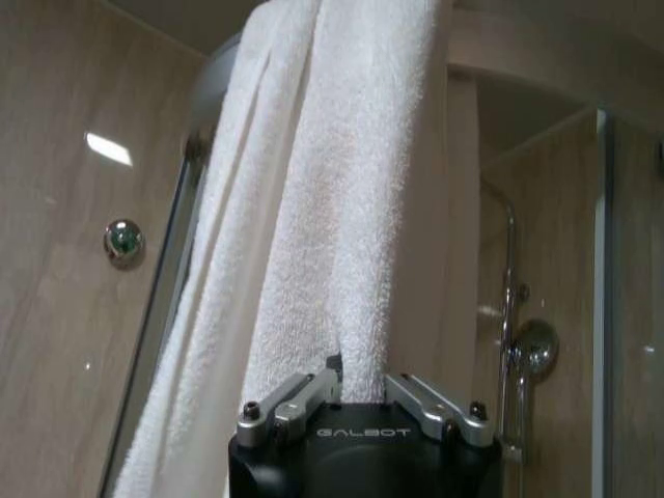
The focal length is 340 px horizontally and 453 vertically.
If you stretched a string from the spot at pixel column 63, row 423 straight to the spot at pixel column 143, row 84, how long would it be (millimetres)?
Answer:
roughly 692 mm
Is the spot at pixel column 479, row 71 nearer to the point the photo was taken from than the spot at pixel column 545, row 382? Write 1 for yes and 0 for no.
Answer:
1
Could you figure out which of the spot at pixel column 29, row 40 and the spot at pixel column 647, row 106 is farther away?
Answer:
the spot at pixel column 29, row 40
